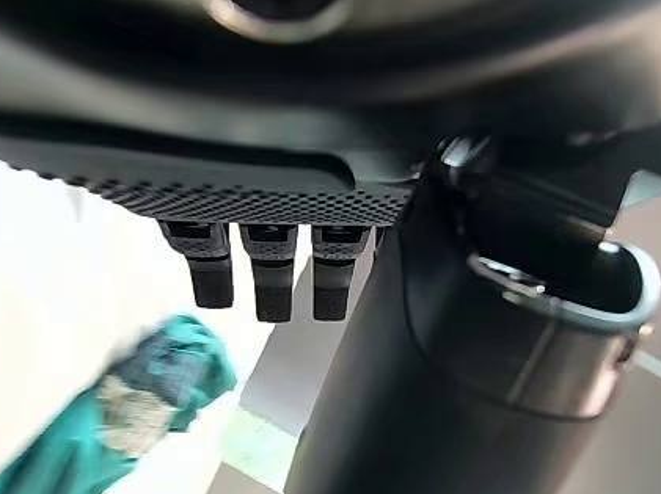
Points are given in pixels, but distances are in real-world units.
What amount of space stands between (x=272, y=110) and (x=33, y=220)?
0.314m

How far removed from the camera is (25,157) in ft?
0.204

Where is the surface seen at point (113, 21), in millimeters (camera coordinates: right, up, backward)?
(-19, 20, -46)

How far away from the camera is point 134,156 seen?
0.060 meters

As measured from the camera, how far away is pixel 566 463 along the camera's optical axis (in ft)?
0.180

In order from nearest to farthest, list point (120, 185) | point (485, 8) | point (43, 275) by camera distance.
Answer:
point (485, 8) → point (120, 185) → point (43, 275)

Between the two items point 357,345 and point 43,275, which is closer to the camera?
point 357,345

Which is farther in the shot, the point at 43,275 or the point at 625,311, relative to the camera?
the point at 43,275

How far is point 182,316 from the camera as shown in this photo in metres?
0.506

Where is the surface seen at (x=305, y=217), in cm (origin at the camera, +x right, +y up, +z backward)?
(-0.5, 0.5, -9.3)

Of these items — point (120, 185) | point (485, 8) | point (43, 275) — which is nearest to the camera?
point (485, 8)

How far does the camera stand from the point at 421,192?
6.2cm

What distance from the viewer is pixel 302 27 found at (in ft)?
0.155

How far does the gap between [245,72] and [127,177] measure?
1.11 inches

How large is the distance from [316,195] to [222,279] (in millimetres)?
105

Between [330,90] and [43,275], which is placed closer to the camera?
[330,90]

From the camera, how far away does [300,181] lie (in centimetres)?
6.9

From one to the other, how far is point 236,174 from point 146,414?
1.416 ft

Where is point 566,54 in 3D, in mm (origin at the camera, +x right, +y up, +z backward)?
(21, 17, -46)

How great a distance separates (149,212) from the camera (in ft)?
0.291

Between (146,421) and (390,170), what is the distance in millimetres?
443

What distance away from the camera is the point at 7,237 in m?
0.290
